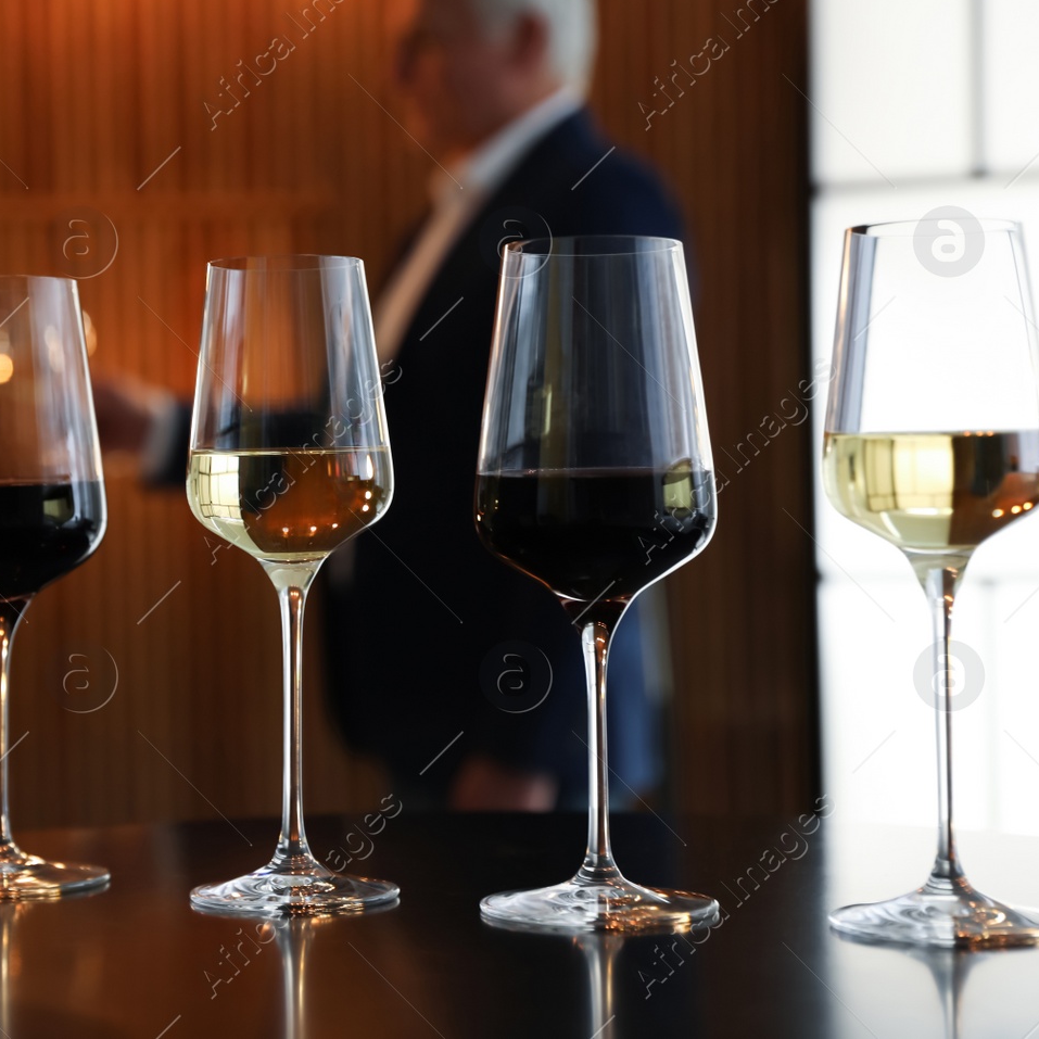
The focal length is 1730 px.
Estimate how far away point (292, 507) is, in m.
0.872
